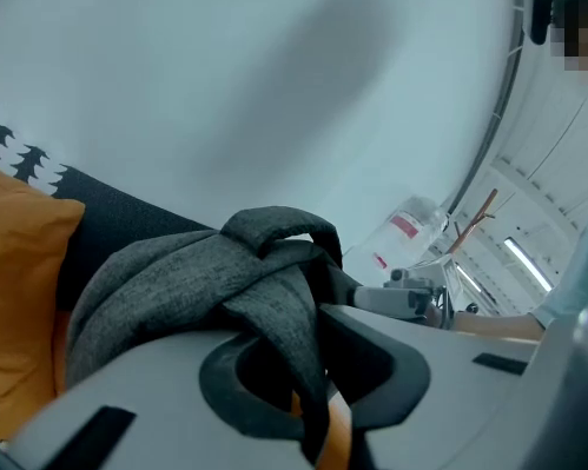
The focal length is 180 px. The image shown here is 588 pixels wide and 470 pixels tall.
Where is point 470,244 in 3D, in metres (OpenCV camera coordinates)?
(3.980, 0.330, 2.979)

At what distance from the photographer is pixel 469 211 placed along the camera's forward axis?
2296 mm

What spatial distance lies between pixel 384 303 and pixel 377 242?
800 mm

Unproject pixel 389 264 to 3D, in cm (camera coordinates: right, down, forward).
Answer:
(48.4, 15.9, 83.8)

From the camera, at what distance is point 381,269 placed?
0.852 m

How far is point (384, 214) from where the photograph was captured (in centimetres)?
90.3

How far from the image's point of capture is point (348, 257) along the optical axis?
3.122 feet

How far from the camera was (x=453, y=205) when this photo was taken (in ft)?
7.884

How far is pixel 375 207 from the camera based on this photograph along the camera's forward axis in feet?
2.604

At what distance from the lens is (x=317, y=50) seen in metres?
0.220

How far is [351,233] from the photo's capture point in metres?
0.854

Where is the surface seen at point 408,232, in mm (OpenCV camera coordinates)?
(589, -2, 817)

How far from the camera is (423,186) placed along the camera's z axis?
94.5 cm
